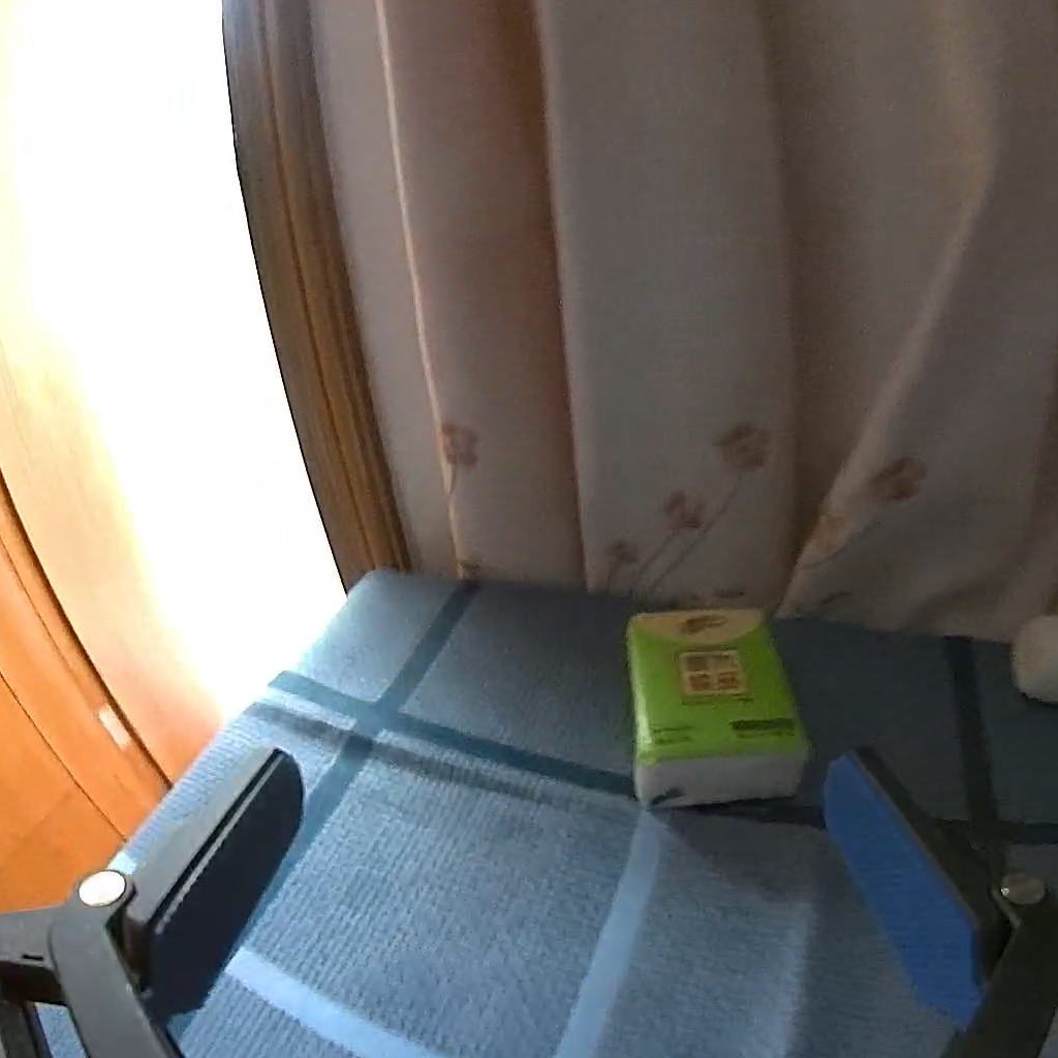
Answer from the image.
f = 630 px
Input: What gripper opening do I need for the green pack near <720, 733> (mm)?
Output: 48 mm.
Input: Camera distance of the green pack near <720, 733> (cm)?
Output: 16.9 cm.
